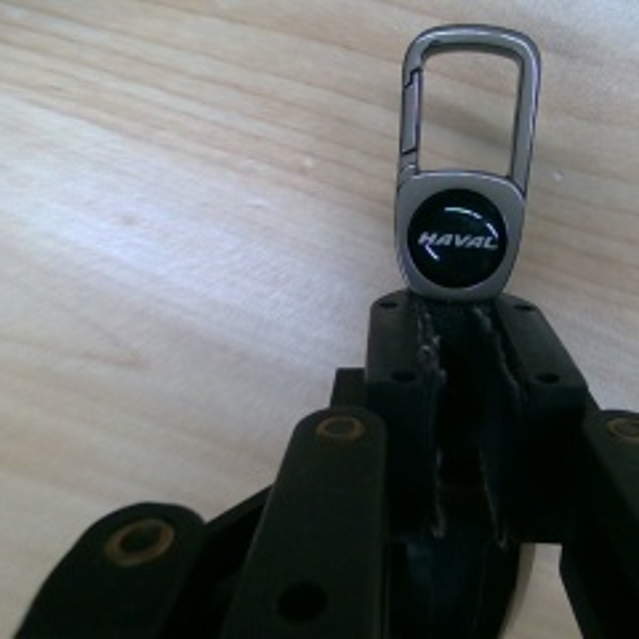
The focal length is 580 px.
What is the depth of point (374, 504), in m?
0.060
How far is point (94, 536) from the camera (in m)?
0.057
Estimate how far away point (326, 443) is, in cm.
7.0
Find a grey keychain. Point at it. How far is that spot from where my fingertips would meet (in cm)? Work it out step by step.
Where the fingertips would meet: pixel (449, 353), depth ≈ 11.2 cm
Grey keychain: pixel (461, 206), depth ≈ 8.0 cm
Ahead = object depth − fingertip depth = 8.0 − 11.2 = -3.2 cm
Right of the fingertips ≈ -0.1 cm
Down from the fingertips ≈ -2.2 cm
Total distance = √(ahead² + right² + down²) = √((-3.2)² + (-0.1)² + (-2.2)²) = 3.9 cm
